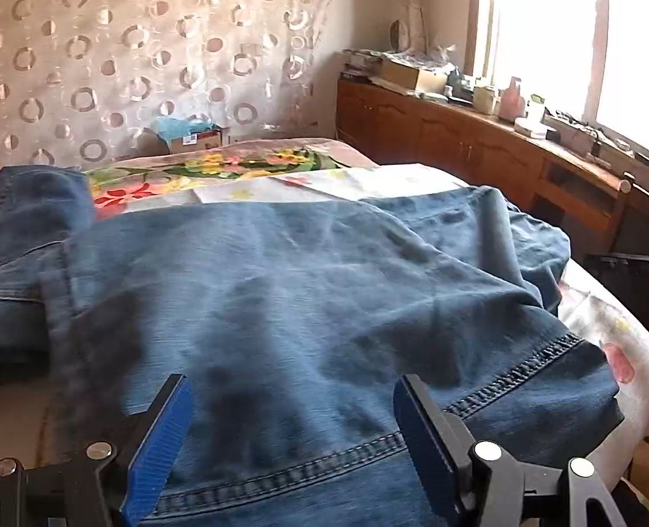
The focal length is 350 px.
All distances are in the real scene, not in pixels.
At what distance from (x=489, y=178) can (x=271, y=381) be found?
1.542 meters

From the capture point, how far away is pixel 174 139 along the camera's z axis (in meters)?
1.647

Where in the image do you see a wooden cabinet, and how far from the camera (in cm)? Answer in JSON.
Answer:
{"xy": [502, 150], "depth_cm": 132.2}

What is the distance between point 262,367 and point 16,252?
239 mm

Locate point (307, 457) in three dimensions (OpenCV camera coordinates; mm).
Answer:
(-6, 75, 123)

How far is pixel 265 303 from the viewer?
178mm

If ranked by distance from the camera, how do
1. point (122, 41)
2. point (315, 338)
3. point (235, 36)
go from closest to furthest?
point (315, 338), point (122, 41), point (235, 36)

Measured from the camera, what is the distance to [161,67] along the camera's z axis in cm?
155.7

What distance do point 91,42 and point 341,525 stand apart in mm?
2078

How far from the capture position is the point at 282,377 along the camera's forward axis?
14.3 centimetres

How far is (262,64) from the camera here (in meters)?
1.804

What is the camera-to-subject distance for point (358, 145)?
2.122 m

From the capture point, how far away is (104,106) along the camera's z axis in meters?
1.490

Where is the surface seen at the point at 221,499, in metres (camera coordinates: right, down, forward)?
(-0.037, 0.087, 0.106)

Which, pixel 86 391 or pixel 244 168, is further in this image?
pixel 244 168

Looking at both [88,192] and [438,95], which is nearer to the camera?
[88,192]

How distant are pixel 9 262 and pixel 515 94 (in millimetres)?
1829

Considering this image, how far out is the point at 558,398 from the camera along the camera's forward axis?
14.1 cm

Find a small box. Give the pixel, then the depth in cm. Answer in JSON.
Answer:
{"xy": [194, 136], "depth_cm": 168.8}
